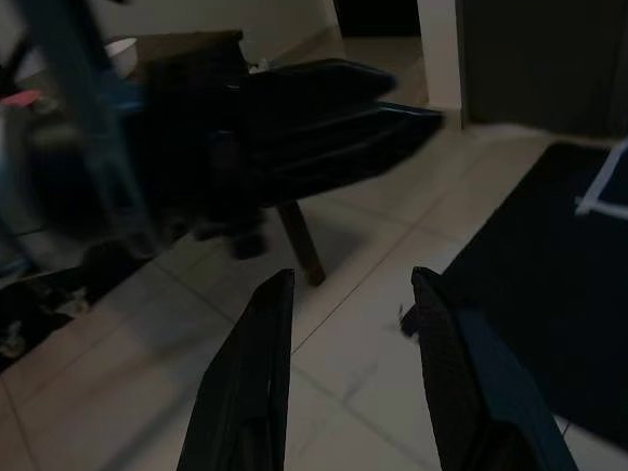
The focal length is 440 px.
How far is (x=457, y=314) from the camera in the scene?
0.09 metres

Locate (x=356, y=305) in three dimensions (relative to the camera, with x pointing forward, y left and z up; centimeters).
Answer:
(111.7, -10.7, -17.6)

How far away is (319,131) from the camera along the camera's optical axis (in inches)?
5.72

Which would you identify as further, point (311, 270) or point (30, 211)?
point (311, 270)

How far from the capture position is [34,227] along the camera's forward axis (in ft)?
0.48

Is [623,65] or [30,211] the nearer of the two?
[30,211]

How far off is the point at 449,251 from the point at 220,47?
72.4cm

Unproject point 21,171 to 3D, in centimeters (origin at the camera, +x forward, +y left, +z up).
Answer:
(13.9, 9.3, 2.0)

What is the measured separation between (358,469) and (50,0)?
2.901 ft

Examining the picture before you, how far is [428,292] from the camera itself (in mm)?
99

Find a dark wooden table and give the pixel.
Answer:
(195,47)

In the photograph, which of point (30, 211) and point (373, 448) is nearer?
point (30, 211)

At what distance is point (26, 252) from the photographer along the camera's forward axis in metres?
0.15

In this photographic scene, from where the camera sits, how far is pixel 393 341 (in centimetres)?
100.7

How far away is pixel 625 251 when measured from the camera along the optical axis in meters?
0.95

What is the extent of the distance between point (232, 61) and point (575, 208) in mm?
859

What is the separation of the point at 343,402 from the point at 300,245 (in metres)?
0.37

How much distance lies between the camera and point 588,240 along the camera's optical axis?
98.9cm
